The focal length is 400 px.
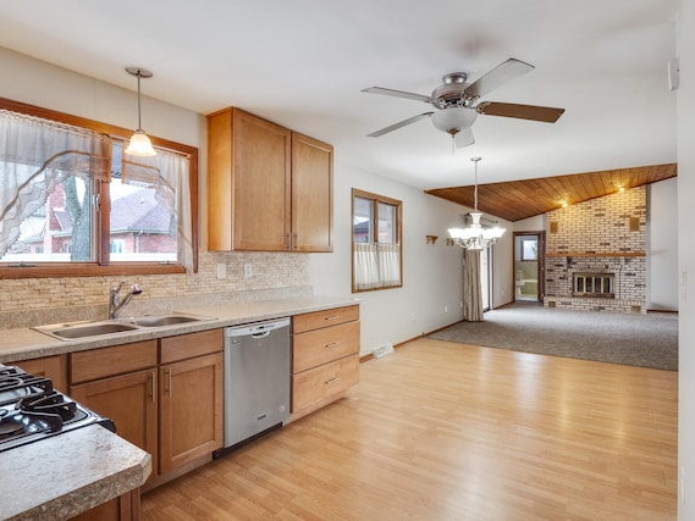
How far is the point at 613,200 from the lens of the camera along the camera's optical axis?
368 inches

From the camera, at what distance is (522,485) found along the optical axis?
2300 mm

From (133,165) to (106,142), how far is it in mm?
205

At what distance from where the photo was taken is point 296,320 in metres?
3.03

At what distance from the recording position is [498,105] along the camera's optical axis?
220 centimetres

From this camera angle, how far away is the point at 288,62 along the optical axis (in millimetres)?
2303

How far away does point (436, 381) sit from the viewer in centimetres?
420

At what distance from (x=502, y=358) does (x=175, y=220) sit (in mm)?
4254

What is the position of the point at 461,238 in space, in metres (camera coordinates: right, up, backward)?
(1.43, 0.28, -5.03)

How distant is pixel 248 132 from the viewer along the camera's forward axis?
303 cm

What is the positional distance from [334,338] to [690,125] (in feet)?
8.74

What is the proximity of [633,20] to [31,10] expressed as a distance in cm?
277

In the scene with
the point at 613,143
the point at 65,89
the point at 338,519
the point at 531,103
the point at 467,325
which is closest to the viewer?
the point at 338,519

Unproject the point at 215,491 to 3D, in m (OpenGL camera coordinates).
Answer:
(-0.73, -1.29, -2.23)

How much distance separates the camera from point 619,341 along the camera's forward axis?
241 inches

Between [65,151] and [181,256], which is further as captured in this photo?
[181,256]

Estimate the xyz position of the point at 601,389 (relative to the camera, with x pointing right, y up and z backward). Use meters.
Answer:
(2.51, -1.28, -3.95)

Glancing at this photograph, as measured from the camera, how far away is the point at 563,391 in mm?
3910

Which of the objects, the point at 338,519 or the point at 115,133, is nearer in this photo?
the point at 338,519

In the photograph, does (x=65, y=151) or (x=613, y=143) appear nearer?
(x=65, y=151)

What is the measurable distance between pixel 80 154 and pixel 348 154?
8.28 ft

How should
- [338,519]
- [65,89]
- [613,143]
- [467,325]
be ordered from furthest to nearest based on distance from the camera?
[467,325] → [613,143] → [65,89] → [338,519]

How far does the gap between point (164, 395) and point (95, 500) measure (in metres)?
1.63
